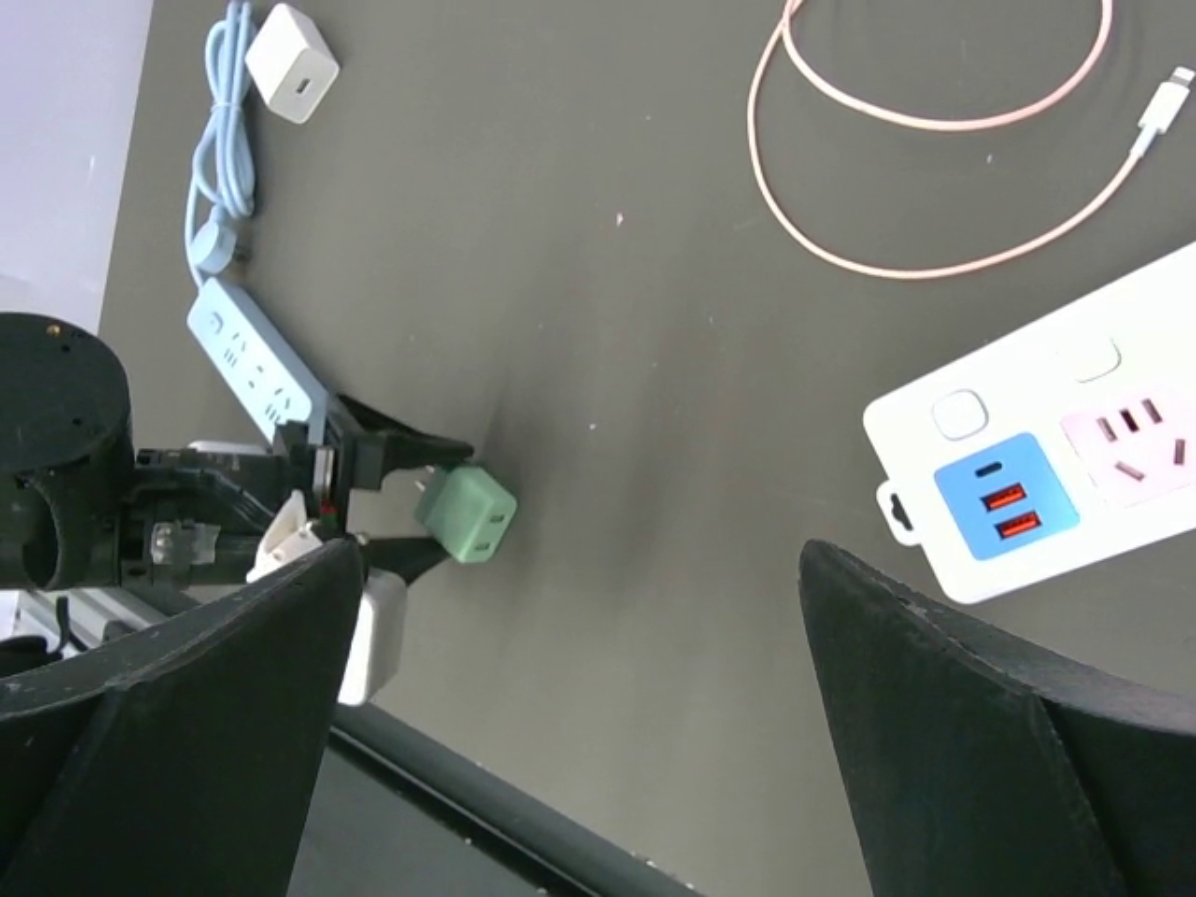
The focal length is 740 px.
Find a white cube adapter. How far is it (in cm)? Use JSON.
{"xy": [292, 66], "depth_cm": 49.6}
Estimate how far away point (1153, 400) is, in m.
0.221
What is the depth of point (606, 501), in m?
0.364
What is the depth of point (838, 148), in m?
0.312
